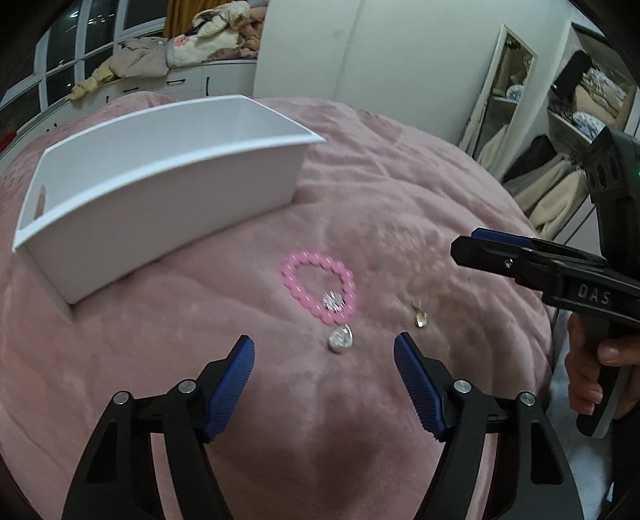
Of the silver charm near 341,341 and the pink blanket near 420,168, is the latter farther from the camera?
Yes

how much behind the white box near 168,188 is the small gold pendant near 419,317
7.7 centimeters

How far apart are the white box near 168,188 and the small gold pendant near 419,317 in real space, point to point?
24.5 centimeters

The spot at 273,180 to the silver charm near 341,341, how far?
16.6 centimeters

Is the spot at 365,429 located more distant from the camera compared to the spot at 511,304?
No

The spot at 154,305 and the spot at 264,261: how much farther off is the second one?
5.6 centimeters

